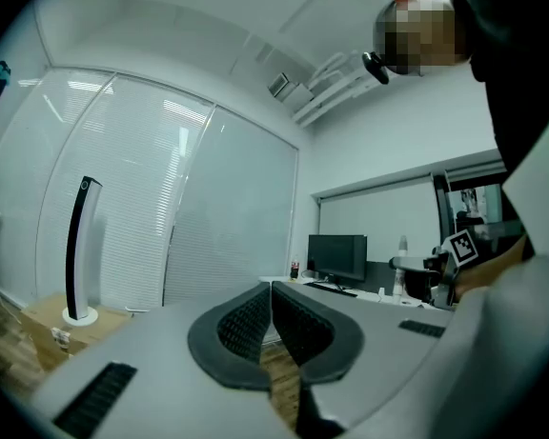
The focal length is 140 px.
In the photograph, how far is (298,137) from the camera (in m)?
1.783

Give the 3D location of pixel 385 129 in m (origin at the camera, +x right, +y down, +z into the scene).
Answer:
(1.128, -0.909, 1.095)

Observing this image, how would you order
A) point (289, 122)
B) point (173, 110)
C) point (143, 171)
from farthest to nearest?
point (289, 122) → point (173, 110) → point (143, 171)

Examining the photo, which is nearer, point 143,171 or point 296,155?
point 143,171

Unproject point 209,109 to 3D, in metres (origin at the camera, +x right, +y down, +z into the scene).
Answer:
(-0.627, -1.058, 1.105)

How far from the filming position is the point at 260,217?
137.5cm

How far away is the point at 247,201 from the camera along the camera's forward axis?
1303mm

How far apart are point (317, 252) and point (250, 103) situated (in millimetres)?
1809

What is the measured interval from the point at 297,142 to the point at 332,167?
1.878ft

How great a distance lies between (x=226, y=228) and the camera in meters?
1.171

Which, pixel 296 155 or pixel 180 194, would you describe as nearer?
pixel 180 194

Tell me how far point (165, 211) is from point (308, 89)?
6.840 ft

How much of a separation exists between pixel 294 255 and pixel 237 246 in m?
0.676

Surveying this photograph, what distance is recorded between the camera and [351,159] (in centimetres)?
140.4

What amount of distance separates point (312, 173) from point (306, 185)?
0.215m

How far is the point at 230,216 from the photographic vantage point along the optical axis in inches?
47.17

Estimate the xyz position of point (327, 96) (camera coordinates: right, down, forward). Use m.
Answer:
(0.614, -1.409, 1.289)

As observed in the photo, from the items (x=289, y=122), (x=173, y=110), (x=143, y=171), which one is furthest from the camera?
(x=289, y=122)

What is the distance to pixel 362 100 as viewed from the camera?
1320 millimetres

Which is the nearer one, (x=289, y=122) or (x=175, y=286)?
(x=175, y=286)

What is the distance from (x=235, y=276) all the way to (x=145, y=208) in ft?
2.967

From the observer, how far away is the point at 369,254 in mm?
1225

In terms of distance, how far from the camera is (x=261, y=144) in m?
1.436
